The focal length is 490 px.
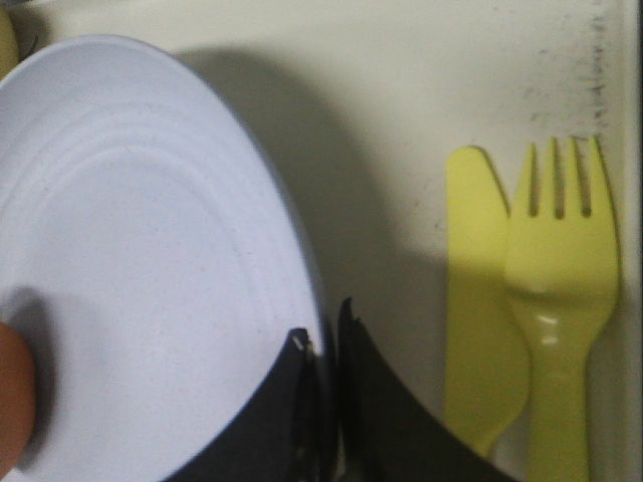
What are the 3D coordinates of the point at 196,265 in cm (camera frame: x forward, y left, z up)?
(16.7, 4.1, -1.2)

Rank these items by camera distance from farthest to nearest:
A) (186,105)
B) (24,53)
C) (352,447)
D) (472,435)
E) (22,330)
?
1. (24,53)
2. (22,330)
3. (186,105)
4. (472,435)
5. (352,447)

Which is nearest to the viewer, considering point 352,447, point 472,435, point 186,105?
point 352,447

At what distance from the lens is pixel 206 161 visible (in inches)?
6.21

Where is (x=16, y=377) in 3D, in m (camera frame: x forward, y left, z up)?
(0.188, 0.114, -0.056)

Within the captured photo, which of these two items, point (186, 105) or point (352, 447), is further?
point (186, 105)

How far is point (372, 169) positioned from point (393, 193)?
0.011 m

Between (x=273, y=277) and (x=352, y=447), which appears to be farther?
(x=273, y=277)

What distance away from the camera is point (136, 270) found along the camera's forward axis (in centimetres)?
18.2

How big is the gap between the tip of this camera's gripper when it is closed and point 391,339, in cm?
3.8

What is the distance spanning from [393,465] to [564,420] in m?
0.078

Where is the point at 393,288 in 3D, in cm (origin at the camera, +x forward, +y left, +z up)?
(15.1, -2.3, -1.8)

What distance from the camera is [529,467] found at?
124 millimetres

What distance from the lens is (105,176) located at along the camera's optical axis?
189 mm

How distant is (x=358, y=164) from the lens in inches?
6.42

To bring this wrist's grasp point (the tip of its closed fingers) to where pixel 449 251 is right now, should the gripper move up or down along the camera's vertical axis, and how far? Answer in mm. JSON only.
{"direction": "up", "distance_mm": 26}

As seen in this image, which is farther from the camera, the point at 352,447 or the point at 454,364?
the point at 454,364

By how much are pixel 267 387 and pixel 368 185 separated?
3.49 inches

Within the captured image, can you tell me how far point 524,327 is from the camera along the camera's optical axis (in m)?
0.128

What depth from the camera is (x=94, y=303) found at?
7.55 inches

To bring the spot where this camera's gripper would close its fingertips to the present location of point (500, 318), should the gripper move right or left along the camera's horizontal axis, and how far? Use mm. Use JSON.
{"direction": "right", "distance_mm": 45}

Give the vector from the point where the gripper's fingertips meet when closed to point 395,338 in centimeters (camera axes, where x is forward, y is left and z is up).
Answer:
(3.2, -2.0, -0.1)

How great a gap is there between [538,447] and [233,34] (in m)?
0.173

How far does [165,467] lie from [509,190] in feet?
0.458

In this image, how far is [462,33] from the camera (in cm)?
15.4

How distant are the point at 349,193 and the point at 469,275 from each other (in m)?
0.047

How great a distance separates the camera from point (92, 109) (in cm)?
17.9
